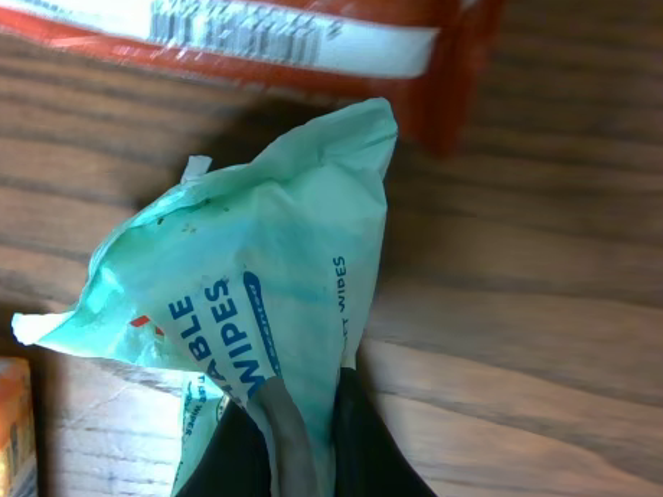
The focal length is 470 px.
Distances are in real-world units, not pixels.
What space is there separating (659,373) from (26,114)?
16.5cm

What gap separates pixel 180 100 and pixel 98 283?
4.8 centimetres

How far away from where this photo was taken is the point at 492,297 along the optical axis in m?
0.117

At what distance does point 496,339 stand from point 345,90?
0.232ft

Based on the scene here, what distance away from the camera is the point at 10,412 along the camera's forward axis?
10.3 cm

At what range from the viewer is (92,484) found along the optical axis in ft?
0.408

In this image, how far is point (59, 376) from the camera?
0.117m

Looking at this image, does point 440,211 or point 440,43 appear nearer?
point 440,43

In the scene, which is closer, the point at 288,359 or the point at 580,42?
the point at 288,359

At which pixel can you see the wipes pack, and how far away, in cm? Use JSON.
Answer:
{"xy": [250, 261], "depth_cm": 7.9}

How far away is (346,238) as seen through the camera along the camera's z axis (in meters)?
0.088

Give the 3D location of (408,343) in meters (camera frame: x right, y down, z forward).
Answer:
(0.019, 0.024, 0.118)

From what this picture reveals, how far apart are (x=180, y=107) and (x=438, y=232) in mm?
67

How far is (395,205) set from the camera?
11.2 cm

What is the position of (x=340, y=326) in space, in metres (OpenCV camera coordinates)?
(0.002, 0.015, 0.088)

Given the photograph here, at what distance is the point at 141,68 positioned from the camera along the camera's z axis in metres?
0.102

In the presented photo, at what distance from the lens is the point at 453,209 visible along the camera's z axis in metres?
0.113
